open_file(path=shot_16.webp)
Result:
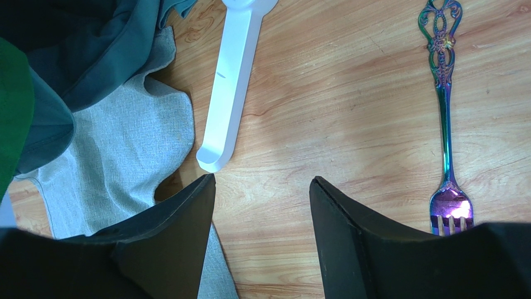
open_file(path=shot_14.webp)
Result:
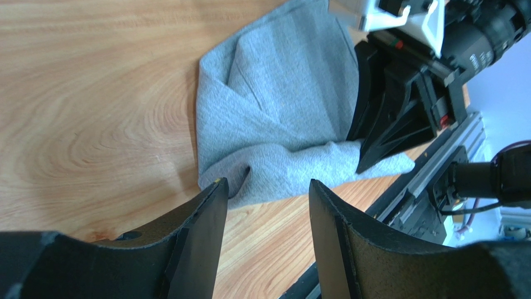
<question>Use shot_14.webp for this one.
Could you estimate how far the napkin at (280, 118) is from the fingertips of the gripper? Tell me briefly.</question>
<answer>Distance from the fingertips to the napkin at (280, 118): 104 millimetres.</answer>
